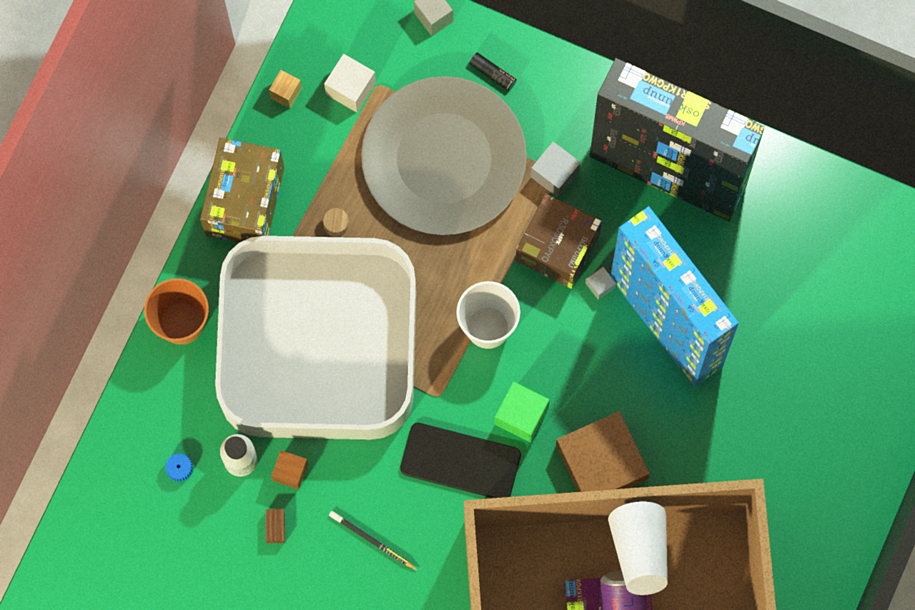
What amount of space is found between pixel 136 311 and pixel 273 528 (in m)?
0.98

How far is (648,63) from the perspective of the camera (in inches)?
184.38

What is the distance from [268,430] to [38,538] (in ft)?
1.16

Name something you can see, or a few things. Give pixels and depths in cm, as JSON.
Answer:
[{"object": "block", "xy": [522, 411], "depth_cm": 420.9}]

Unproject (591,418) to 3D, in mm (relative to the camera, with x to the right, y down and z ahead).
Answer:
(187, 159, 4263)

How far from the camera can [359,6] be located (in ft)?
14.46

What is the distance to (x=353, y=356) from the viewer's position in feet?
14.04

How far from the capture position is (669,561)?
4.21 metres

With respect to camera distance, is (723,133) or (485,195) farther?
(485,195)

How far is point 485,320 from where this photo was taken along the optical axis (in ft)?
14.08

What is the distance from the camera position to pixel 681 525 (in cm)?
422.4

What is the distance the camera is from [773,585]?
158.90 inches

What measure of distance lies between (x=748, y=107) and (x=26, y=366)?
1184 millimetres

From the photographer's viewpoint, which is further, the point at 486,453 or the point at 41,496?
the point at 41,496

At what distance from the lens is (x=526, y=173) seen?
4.34m

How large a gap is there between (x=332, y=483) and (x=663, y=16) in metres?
0.84

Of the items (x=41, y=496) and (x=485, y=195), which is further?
(x=41, y=496)

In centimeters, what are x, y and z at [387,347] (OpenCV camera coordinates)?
(-9.9, 6.0, 428.3)
